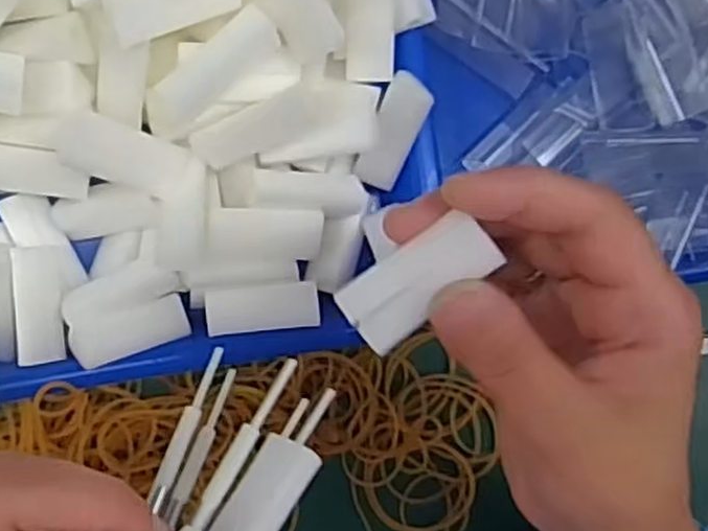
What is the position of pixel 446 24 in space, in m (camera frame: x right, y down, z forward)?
(0.036, -0.099, 0.343)

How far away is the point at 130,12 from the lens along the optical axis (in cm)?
26.4

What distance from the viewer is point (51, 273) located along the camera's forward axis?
0.301 metres

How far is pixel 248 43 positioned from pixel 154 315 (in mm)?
110

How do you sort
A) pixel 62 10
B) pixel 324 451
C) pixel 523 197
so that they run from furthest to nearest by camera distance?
pixel 324 451, pixel 62 10, pixel 523 197

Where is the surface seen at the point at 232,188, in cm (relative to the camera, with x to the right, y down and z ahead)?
(-5.0, -3.1, 32.4)

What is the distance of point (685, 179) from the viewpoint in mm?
348

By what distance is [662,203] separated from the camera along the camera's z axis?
35.0cm

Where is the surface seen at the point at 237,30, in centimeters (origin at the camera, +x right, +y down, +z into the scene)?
(-4.1, -8.0, 27.7)

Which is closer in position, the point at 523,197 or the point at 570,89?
the point at 523,197

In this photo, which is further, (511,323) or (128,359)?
(128,359)

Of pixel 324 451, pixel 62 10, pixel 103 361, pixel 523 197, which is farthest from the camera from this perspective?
pixel 324 451

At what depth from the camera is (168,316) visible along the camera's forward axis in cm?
31.4

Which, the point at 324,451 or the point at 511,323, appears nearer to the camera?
the point at 511,323

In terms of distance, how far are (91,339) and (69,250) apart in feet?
0.135

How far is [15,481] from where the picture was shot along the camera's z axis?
18.2cm

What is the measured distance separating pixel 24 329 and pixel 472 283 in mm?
172

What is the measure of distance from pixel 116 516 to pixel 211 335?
12.9 cm

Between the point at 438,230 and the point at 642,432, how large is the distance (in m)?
0.081

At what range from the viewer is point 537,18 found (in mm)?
349

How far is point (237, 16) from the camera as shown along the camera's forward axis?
27.7 cm

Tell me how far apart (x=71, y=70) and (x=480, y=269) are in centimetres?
16.0

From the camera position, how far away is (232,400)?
32.8 cm
